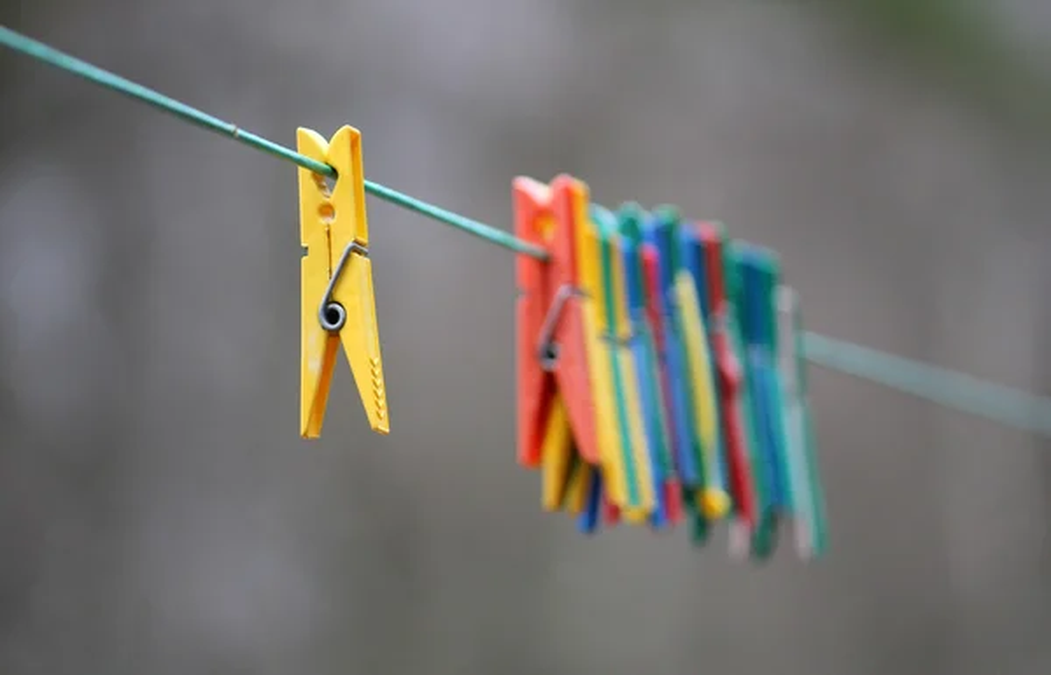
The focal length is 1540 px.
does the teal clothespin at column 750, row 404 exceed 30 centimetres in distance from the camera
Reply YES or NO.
YES
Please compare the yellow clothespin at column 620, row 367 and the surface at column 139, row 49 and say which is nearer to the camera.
the yellow clothespin at column 620, row 367
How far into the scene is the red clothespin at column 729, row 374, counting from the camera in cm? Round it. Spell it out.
thirty-seven centimetres
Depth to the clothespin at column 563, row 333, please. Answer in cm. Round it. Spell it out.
thirty-three centimetres
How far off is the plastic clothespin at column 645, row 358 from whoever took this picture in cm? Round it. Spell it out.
thirty-five centimetres
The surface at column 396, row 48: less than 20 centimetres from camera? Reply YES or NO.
NO
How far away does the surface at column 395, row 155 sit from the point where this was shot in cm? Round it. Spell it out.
fifty-one centimetres
